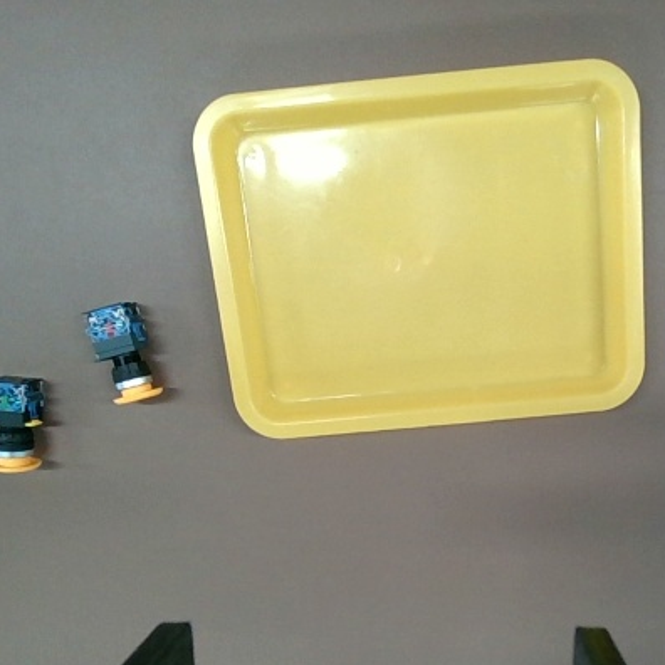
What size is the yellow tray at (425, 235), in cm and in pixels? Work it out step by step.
Actual size ~ 33.1 cm
Edge pixels: (213, 269), (640, 230)
Size in the image = sqrt((640 - 213)**2 + (269 - 230)**2) = 429 px
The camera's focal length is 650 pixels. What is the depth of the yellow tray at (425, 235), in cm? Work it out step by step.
Distance from the camera = focal length * actual size / size in the image = 650 * 33.1 / 429 = 50.2 cm
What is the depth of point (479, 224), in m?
0.520
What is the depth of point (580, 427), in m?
0.558
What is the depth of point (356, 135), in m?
0.505
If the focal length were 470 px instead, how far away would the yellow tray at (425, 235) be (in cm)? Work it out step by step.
Distance from the camera = focal length * actual size / size in the image = 470 * 33.1 / 429 = 36.3 cm
